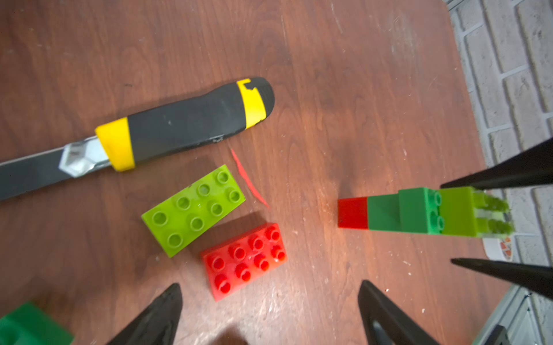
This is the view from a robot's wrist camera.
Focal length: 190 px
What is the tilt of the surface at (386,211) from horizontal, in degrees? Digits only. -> 87
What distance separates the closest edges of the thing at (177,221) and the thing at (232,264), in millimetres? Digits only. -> 10
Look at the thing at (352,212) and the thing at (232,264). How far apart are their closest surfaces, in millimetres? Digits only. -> 86
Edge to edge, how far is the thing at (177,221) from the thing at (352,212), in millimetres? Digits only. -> 122
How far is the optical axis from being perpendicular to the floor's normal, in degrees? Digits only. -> 59
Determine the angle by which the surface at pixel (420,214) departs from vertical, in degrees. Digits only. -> 0
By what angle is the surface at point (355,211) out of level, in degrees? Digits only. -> 89
